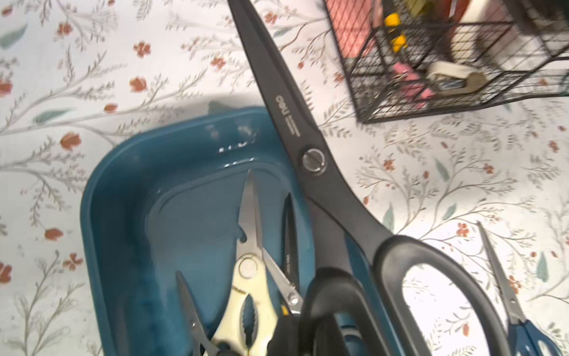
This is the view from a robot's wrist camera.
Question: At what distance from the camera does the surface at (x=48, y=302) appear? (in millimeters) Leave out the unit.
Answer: 209

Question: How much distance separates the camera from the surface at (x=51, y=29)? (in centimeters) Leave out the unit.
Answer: 27.3

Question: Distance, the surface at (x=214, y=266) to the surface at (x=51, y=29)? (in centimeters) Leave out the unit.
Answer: 26.6

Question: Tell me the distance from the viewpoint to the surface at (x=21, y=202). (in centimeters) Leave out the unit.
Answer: 22.6

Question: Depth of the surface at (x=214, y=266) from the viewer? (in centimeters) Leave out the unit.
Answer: 23.1

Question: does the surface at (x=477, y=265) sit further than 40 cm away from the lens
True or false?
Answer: False.

